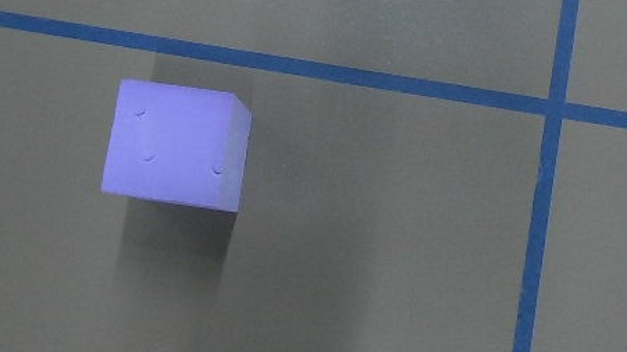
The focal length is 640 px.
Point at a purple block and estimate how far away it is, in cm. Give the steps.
Pixel: (178, 142)
Edges: (169, 202), (186, 86)
Apparent size = √((186 - 169)² + (202 - 86)²) = 117 px
Real size ≈ 6.1 cm
Distance = focal length × real size / apparent size = 640 × 6.1 / 117 = 33.4 cm
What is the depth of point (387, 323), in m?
0.374
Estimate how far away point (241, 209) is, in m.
0.387
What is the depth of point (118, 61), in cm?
40.2
